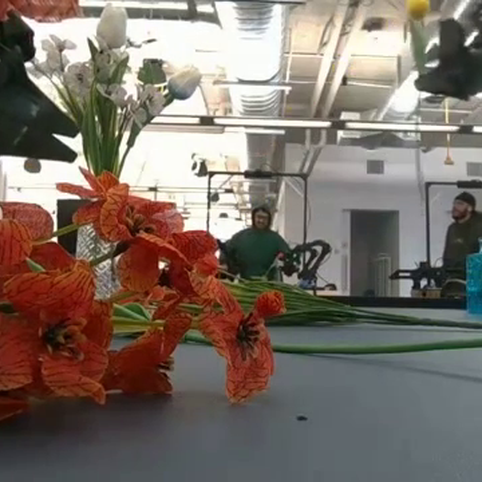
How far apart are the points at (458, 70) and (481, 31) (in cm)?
7.7
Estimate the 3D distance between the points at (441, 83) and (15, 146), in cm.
52.5
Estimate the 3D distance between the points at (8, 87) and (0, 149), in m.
0.077
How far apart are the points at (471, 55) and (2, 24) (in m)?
0.526
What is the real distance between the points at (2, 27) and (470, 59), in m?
0.523
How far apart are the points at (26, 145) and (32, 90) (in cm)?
7.3
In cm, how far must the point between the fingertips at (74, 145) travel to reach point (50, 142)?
3.6
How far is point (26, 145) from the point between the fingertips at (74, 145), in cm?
5.1
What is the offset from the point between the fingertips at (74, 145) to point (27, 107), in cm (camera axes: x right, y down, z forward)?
-1.9, -2.2, -4.7
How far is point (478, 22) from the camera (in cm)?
56.2
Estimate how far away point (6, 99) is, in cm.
36.3
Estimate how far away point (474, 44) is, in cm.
56.7
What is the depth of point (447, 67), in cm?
53.3
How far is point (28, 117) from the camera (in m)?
0.371
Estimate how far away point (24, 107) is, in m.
0.371
